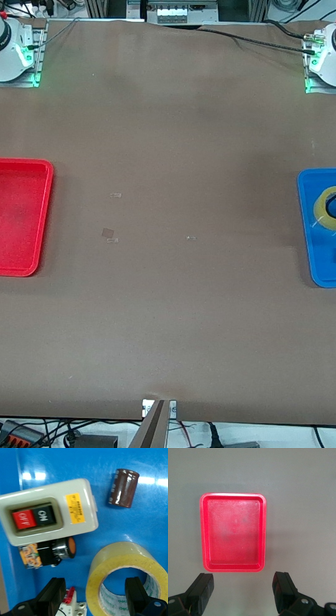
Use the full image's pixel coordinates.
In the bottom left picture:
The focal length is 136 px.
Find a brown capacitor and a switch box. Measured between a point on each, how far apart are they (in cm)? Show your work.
Brown capacitor: at (123, 487), depth ≈ 16.1 cm
Switch box: at (47, 515), depth ≈ 13.8 cm
Offset in the image plane ≈ 8.8 cm
Depth offset = 16.1 − 13.8 = 2.3 cm
Straight-line distance = √(offset in the image plane² + depth offset²) = √(8.8² + 2.3²) = 9.1 cm
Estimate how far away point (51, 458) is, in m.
0.173
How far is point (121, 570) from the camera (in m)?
0.215
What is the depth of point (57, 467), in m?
0.176
